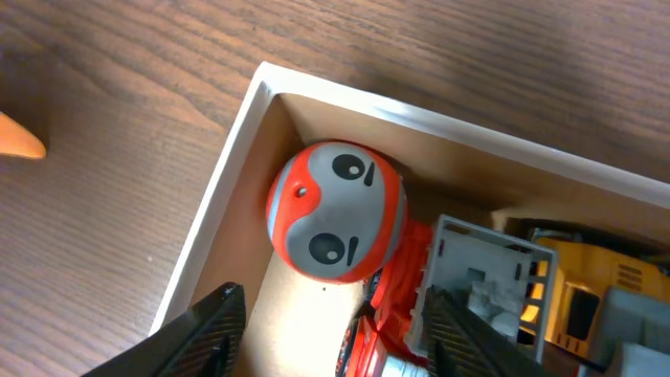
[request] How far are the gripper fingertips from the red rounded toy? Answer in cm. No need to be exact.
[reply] 3
